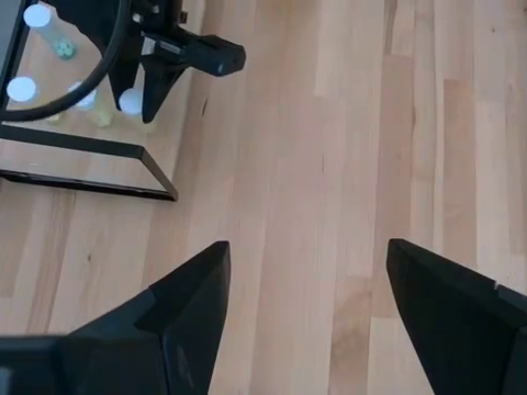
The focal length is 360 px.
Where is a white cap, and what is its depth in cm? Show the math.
Position in the image: (22, 86)
Opposite edges: (7, 89), (36, 89)
Size in the image = 36 − 7 = 29 px
Real size ≈ 2.8 cm
Distance from the camera = focal length × real size / size in the image = 360 × 2.8 / 29 = 34.8 cm
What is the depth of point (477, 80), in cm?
52.5
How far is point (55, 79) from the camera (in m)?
0.415
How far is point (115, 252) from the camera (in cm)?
43.0
